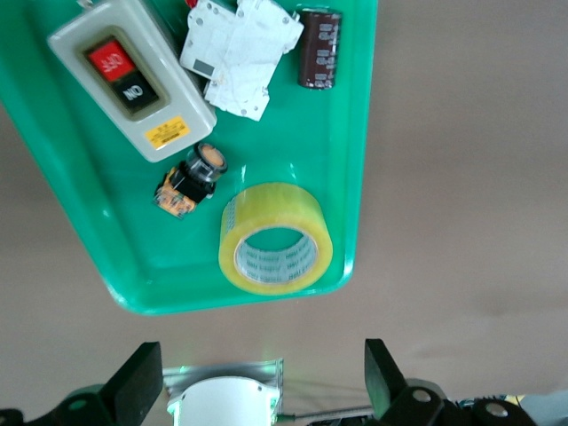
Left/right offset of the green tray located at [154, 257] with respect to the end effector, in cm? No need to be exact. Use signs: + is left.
14

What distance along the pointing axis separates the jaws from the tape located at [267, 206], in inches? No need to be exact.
6

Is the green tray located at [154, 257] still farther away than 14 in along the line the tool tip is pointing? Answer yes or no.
No

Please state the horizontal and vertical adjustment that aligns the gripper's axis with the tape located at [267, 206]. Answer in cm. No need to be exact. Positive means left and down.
1, -6

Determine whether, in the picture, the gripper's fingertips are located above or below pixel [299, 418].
Above

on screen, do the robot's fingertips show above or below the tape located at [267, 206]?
Below

